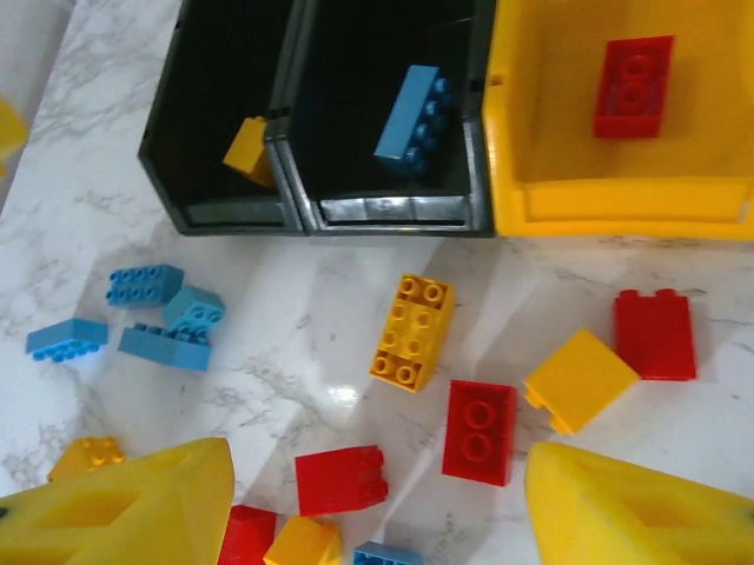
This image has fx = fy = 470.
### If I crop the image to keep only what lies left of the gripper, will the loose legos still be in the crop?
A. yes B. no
A. yes

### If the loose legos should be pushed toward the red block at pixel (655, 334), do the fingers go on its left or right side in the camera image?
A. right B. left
B. left

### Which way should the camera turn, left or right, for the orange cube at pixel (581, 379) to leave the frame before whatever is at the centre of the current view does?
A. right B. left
B. left

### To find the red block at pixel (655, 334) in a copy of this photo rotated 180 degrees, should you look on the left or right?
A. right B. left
B. left

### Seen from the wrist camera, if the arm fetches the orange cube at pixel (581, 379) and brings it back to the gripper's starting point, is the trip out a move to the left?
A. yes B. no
B. no

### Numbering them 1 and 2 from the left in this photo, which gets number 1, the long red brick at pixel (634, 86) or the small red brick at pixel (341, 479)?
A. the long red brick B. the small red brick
B. the small red brick

